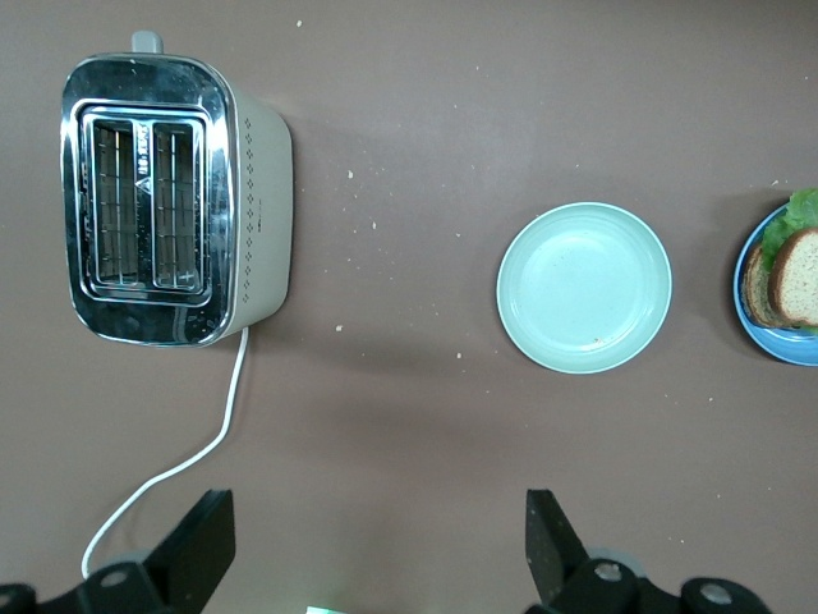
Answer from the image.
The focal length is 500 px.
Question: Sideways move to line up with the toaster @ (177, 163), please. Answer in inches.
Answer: left by 7.9 inches

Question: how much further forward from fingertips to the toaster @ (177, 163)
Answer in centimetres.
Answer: ~29.0 centimetres

